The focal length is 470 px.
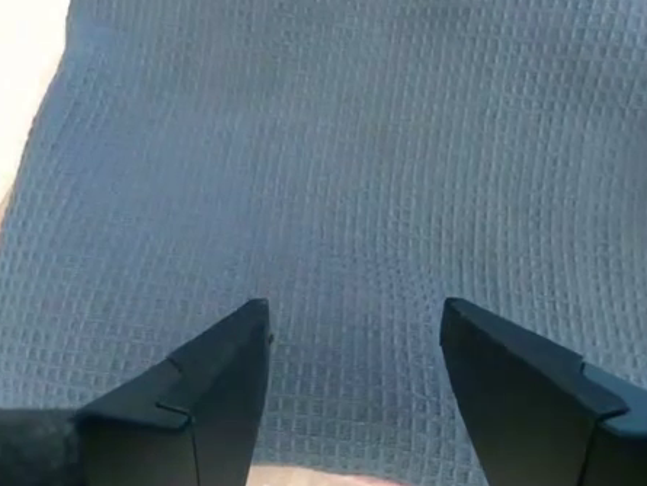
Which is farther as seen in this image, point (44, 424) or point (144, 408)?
point (144, 408)

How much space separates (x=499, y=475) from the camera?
81 millimetres

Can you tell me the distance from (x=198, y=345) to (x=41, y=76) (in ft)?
0.588

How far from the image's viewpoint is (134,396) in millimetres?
62

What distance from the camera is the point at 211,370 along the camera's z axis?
70 millimetres

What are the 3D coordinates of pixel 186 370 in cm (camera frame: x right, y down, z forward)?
(-2.1, 1.9, 7.0)

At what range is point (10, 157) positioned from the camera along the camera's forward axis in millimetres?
186

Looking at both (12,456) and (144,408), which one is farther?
(144,408)

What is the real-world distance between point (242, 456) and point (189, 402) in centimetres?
2.7

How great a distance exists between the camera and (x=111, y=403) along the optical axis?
6.0 cm

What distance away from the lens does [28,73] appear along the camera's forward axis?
196 millimetres

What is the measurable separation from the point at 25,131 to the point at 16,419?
0.637 ft

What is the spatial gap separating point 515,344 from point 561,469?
0.021 metres

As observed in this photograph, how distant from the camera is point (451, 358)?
0.099 metres

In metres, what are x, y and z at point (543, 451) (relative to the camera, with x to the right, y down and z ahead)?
(0.031, 0.029, 0.068)

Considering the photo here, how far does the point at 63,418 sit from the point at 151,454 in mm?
15

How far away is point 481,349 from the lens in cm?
8.5

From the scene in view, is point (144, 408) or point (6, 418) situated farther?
point (144, 408)

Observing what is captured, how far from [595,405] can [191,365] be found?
5.5cm

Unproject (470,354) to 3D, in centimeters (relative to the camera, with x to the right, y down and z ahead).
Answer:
(2.7, 2.1, 9.0)

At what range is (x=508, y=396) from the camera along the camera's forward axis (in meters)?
0.077
